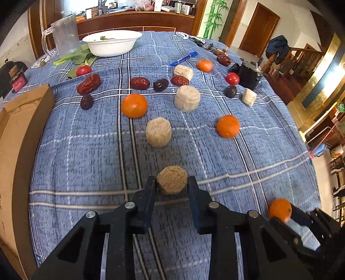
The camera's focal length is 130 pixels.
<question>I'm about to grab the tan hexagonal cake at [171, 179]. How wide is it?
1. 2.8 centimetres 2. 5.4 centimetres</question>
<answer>1</answer>
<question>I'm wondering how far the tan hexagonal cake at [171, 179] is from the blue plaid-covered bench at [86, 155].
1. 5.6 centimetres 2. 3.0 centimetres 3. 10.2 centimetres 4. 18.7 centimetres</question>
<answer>3</answer>
